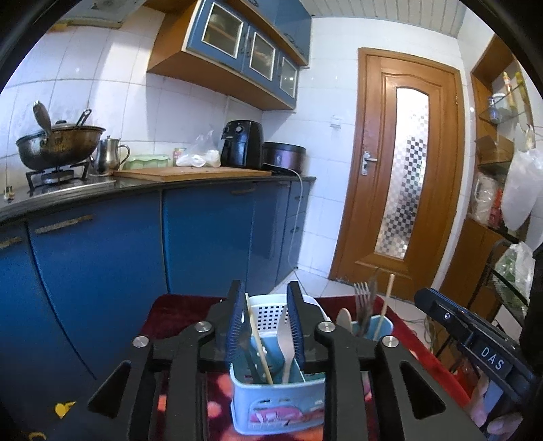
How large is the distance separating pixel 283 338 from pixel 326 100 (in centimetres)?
166.3

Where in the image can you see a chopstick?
[257, 336]

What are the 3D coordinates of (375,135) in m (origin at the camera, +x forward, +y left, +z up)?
(1.243, -0.775, 0.691)

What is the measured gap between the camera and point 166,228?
0.559m

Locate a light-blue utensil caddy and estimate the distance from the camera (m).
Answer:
(278, 404), 0.144 m

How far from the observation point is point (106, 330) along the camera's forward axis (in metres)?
0.408

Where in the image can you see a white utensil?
(284, 325)

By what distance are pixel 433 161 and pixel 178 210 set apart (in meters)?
1.577

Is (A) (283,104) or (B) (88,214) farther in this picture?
(A) (283,104)

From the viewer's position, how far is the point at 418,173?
45.69 inches

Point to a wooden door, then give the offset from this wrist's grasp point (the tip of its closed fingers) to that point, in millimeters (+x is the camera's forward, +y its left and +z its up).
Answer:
[403, 175], offset (1090, -966, 435)

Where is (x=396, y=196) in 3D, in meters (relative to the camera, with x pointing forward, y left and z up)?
(1.287, -0.925, 0.257)

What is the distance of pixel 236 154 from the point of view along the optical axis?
1072mm

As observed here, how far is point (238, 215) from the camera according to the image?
86.1 cm

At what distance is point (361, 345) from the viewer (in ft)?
0.227

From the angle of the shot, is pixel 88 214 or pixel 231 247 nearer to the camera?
pixel 88 214

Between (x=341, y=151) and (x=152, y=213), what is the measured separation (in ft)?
4.450

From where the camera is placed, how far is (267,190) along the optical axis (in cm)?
101.7

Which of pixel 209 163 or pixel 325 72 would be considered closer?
pixel 209 163

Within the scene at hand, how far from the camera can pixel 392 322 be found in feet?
1.309

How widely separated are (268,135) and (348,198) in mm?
841
